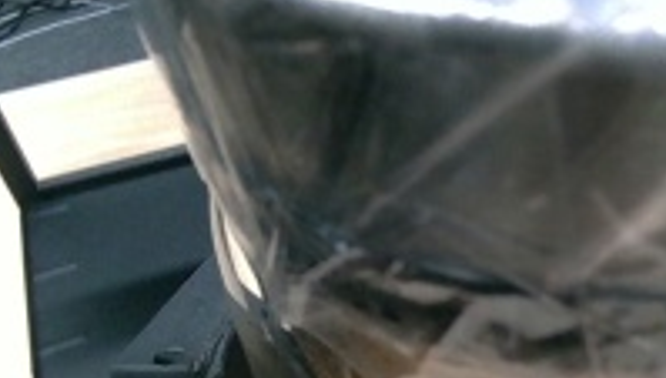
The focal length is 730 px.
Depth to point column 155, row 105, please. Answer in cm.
Around 39.7 cm.

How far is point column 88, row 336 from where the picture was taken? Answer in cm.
Around 26.8 cm.

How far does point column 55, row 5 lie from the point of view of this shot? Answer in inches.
Around 79.7 in.

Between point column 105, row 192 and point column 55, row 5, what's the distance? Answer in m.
Around 1.863 m.

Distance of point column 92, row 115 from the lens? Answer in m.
Around 0.397 m.

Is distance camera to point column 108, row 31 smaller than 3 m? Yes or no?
Yes.

